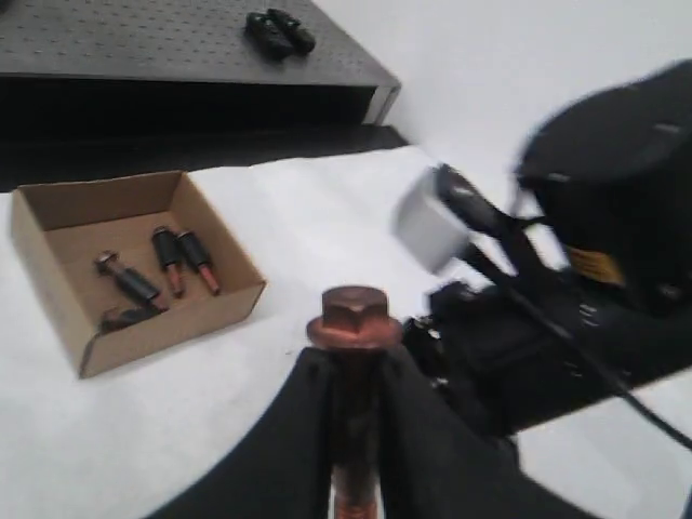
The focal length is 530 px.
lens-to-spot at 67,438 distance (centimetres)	34.4
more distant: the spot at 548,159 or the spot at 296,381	spot at 548,159
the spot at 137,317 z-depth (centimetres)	42.1
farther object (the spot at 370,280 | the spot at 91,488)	spot at 370,280
